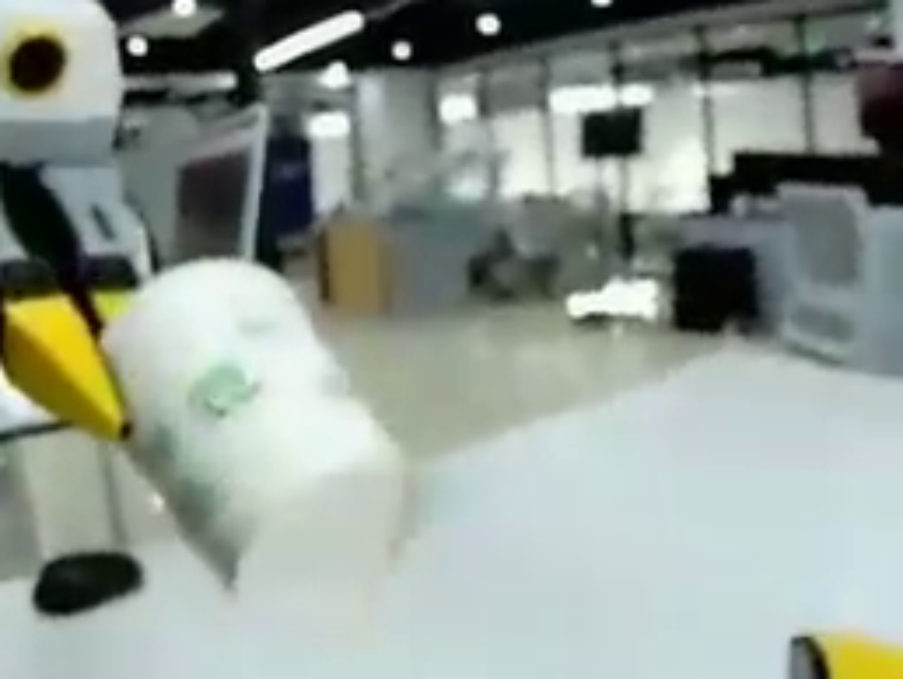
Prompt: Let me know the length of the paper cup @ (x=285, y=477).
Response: 10.1cm.

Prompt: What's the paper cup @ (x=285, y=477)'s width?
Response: 5.5cm.

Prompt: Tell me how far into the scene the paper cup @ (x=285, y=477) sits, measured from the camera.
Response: 16.1cm.

